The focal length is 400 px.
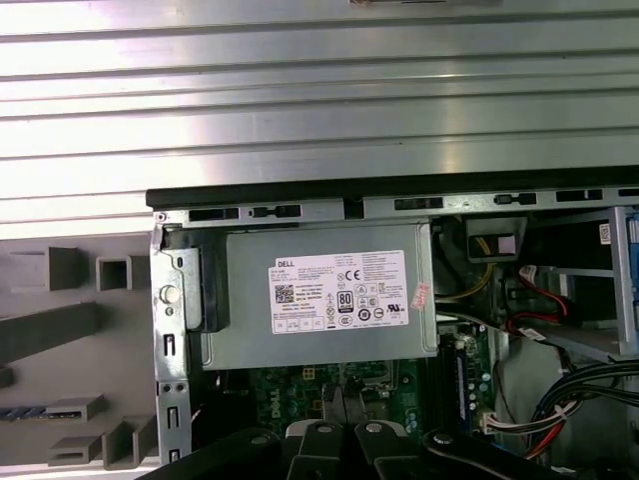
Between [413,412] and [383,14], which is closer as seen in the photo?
[413,412]

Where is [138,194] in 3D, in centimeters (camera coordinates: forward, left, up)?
(38.2, 17.4, 5.0)

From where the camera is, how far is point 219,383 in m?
0.290

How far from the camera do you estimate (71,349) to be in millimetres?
370

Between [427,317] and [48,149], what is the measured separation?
0.386 m

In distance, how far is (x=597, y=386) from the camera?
0.311 meters

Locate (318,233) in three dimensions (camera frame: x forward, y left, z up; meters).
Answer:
(0.225, 0.000, 0.007)

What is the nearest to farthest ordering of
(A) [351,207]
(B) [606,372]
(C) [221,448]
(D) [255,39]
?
(C) [221,448] < (A) [351,207] < (B) [606,372] < (D) [255,39]

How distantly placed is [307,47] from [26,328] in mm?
339

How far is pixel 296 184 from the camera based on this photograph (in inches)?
8.45

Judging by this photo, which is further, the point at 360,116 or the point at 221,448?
the point at 360,116

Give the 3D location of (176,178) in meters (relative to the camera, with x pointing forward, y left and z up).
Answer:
(0.383, 0.138, 0.065)

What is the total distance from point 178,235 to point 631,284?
0.255 m

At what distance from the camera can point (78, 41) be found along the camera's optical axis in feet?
1.262

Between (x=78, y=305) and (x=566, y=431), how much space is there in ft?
1.552

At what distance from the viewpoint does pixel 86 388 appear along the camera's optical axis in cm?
37.0

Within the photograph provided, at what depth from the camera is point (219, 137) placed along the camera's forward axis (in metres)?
0.385

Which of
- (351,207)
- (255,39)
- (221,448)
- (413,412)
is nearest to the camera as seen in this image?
(221,448)

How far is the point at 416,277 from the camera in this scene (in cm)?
22.5

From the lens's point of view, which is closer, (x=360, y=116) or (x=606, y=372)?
(x=606, y=372)

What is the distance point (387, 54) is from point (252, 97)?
141mm

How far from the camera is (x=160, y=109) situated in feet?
1.262
